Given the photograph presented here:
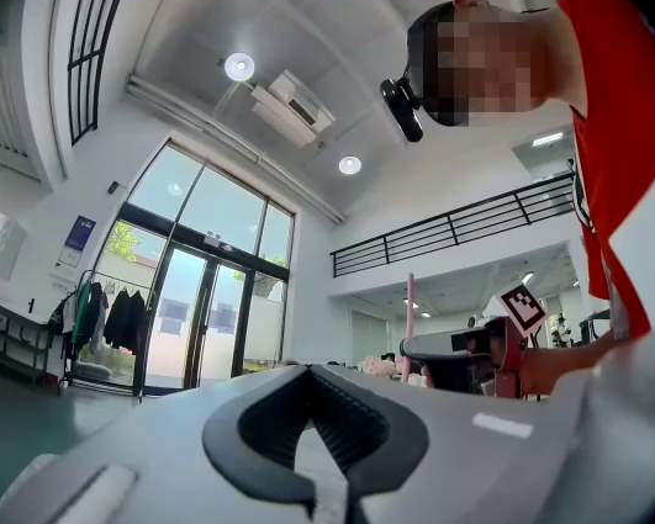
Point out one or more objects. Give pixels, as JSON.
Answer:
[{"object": "blue wall sign", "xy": [79, 232]}]

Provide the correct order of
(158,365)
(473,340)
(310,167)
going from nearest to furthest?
(473,340)
(158,365)
(310,167)

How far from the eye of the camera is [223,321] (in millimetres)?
2891

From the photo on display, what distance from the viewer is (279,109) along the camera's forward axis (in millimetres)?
3097

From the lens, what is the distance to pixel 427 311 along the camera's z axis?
21.740 ft

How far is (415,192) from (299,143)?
120.46 inches

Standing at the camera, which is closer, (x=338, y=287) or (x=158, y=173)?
(x=158, y=173)

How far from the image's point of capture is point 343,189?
6007 millimetres

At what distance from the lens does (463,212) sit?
3620mm

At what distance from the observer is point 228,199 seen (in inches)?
142.71

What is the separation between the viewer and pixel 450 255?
11.457 feet

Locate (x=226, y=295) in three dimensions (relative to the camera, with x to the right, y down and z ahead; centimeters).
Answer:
(-183.6, 59.4, 306.2)

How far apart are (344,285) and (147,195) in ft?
15.260

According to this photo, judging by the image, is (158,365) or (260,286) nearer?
(158,365)

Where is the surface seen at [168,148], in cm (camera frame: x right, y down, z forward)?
(-305.7, -232.8, 264.0)

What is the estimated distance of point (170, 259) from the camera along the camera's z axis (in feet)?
7.919

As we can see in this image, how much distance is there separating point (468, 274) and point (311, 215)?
430.0 centimetres

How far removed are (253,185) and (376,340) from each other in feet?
21.602
